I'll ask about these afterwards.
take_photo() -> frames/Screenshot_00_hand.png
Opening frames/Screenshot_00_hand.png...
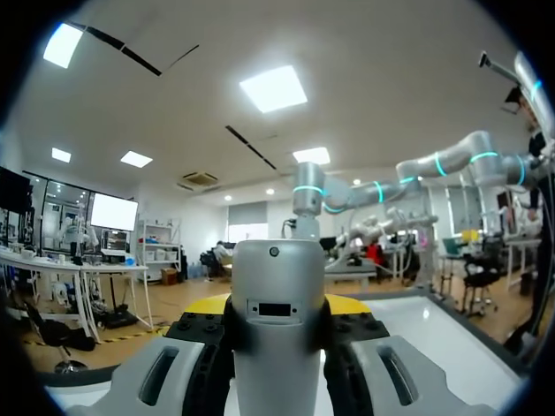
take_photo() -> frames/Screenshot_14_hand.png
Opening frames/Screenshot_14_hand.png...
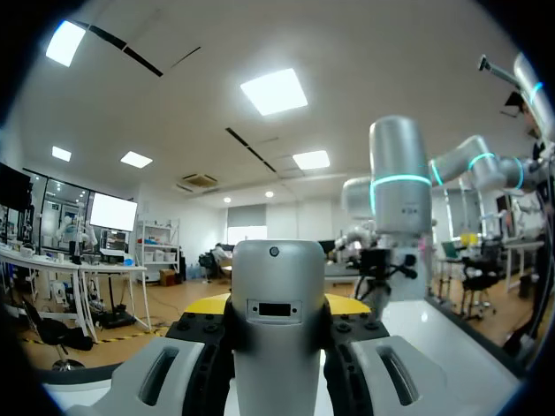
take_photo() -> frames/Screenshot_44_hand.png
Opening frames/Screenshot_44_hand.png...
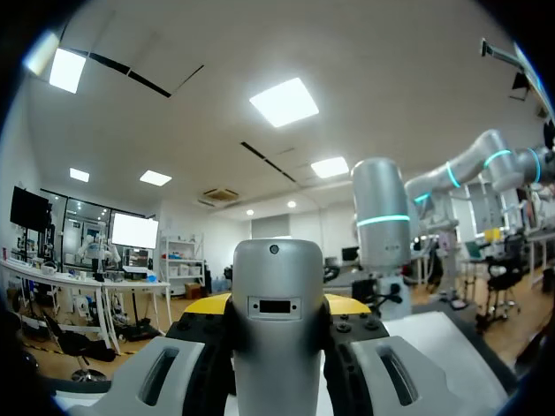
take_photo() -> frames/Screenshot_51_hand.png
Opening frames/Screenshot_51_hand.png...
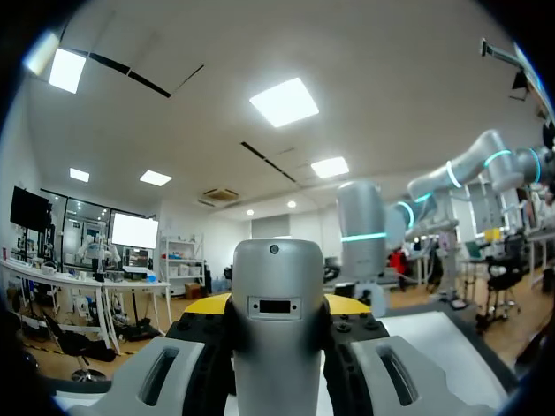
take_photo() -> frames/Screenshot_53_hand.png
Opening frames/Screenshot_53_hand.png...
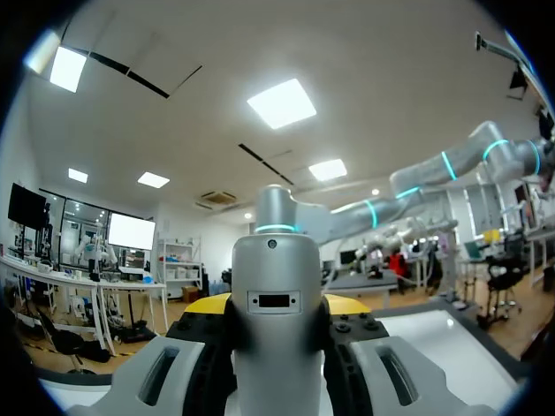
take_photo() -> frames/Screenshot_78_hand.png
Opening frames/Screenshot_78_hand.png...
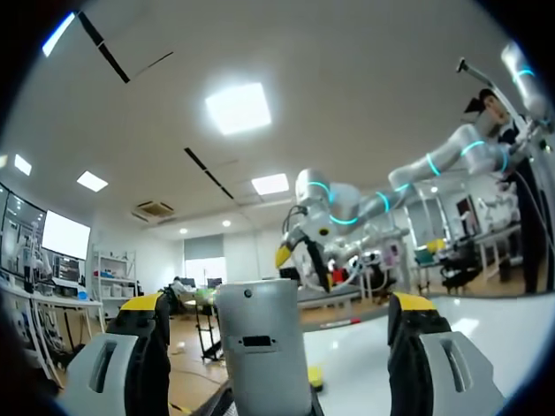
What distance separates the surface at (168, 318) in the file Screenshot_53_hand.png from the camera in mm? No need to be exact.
2346 mm
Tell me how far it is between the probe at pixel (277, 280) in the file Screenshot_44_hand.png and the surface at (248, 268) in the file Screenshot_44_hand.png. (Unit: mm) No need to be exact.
15 mm
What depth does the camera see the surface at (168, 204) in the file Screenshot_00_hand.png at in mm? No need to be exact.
4553 mm
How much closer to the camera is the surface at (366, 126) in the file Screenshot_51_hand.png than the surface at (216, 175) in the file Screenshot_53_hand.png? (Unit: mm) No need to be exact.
1145 mm
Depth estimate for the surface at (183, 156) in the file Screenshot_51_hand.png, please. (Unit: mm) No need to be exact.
2749 mm
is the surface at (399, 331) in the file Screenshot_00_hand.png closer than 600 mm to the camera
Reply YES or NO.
YES
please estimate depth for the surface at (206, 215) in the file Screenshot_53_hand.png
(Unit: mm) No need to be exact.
5346 mm
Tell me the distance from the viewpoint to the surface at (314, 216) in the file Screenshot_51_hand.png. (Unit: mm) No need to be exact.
5233 mm
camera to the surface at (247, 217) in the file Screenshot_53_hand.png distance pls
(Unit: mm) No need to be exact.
5790 mm
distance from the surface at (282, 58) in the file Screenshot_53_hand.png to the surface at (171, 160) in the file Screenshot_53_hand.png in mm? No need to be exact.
2371 mm
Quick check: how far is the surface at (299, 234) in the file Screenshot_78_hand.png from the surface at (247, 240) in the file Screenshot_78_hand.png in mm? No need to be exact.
4753 mm
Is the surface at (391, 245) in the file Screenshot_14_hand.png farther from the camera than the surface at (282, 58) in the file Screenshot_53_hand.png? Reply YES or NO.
NO
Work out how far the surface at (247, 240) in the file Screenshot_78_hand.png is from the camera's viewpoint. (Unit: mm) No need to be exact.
5039 mm
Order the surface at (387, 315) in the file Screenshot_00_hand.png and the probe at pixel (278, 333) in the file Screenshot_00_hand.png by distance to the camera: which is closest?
the probe at pixel (278, 333) in the file Screenshot_00_hand.png
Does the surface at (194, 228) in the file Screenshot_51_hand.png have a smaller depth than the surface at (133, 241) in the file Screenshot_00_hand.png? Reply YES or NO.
NO
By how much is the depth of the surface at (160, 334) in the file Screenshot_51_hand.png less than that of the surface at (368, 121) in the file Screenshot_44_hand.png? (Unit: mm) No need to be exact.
566 mm
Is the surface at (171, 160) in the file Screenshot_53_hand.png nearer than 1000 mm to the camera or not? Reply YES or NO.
NO
